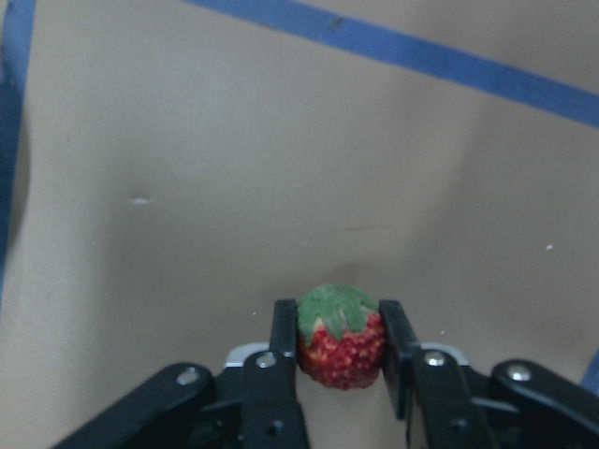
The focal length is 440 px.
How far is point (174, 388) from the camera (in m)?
0.101
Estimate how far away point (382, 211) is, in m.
0.156
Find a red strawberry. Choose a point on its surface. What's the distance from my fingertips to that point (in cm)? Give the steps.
Where the fingertips would meet: at (338, 329), depth ≈ 15.9 cm
Red strawberry: at (340, 323), depth ≈ 13.7 cm
Forward = object depth − fingertip depth = 13.7 − 15.9 = -2.2 cm
Right of the fingertips ≈ -0.1 cm
Down from the fingertips ≈ -0.7 cm
Distance = √(forward² + right² + down²) = √((-2.2)² + (-0.1)² + (-0.7)²) = 2.3 cm
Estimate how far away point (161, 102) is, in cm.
14.8
